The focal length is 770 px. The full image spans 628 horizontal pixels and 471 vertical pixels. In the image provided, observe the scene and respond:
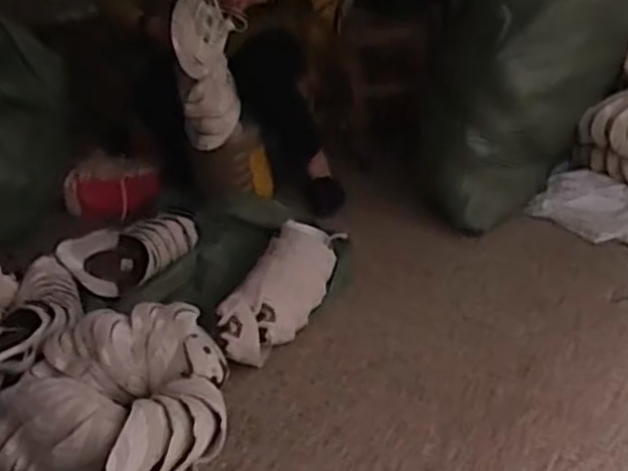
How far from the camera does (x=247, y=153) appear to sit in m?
1.856

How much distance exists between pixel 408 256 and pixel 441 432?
0.545 metres

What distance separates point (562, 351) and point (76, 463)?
82.7cm

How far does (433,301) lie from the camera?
1.520 m

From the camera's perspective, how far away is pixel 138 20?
1913 mm

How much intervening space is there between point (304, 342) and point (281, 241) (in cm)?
23.7

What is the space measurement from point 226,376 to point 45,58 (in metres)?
1.076

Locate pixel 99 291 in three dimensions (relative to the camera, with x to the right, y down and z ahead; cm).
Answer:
(-45.3, 11.8, 162.1)

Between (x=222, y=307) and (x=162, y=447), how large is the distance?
0.310 m

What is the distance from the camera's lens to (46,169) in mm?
2026

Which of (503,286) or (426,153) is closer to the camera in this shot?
(503,286)

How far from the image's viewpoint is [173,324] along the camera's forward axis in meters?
1.332

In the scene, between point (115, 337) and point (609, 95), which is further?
point (609, 95)

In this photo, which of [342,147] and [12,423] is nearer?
[12,423]

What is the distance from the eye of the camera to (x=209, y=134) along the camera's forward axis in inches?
70.17

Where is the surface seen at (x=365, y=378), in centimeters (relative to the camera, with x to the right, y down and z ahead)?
(9.1, 25.2, 135.4)

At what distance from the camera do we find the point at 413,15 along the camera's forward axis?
2083 millimetres

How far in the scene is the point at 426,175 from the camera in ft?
6.184

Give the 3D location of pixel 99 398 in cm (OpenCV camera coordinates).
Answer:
(-34.1, 25.8, 121.3)

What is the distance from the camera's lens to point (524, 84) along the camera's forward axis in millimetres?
1611

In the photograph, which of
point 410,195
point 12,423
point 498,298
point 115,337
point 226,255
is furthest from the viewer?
point 410,195

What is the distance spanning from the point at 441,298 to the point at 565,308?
232mm

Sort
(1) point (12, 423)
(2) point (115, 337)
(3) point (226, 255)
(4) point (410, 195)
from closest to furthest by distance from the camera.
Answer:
(1) point (12, 423) < (2) point (115, 337) < (3) point (226, 255) < (4) point (410, 195)
